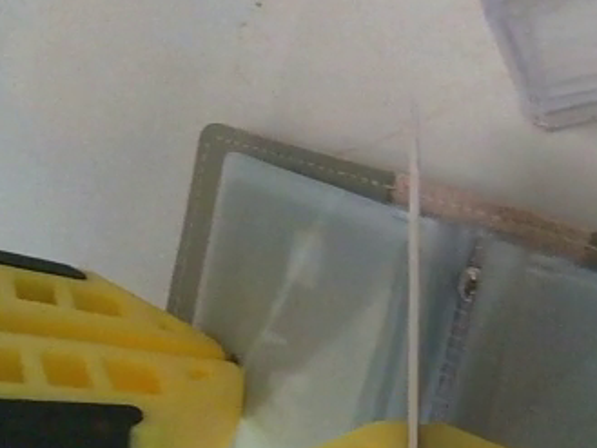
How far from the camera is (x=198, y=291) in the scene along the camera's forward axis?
0.18 m

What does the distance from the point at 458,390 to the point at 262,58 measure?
0.10 metres

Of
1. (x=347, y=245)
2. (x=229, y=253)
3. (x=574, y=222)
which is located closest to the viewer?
(x=574, y=222)

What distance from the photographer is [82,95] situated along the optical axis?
9.32 inches

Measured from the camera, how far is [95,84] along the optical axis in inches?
9.13

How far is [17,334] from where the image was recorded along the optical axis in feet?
0.43

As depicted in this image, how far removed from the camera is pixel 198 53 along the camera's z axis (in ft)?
0.64

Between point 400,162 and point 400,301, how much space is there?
2.9 centimetres

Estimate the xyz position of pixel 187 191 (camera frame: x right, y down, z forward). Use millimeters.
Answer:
(-29, -9, 195)

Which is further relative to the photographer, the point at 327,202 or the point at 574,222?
the point at 327,202

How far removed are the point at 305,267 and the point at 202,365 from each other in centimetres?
2.9

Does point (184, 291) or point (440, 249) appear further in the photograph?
point (184, 291)

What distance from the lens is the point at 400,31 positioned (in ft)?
0.48

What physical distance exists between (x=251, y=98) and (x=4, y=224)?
0.13 metres

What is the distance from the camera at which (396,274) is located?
137mm

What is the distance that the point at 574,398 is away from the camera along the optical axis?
0.11 metres

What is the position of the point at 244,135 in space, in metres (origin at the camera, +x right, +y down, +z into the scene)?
(-0.013, -0.022, 0.180)

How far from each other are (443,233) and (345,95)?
4.2 centimetres

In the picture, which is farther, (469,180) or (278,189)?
(278,189)

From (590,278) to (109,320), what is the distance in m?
0.09

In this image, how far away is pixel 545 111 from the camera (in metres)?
0.12

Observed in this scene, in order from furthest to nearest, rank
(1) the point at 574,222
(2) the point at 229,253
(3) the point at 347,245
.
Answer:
1. (2) the point at 229,253
2. (3) the point at 347,245
3. (1) the point at 574,222

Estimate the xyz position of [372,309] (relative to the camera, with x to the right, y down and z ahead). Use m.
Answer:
(0.015, 0.017, 0.140)
